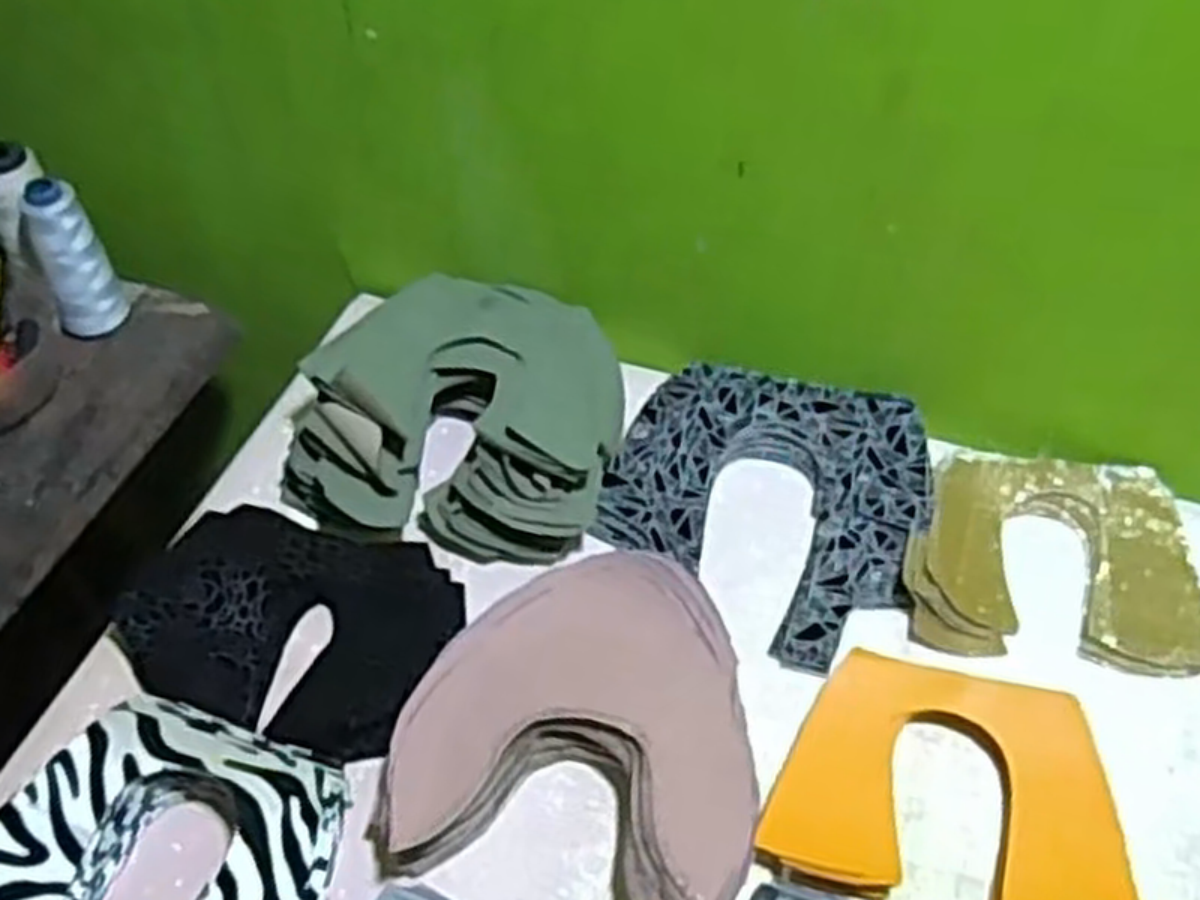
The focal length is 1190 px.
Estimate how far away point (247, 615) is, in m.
0.627
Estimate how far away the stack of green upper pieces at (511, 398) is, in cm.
72.3
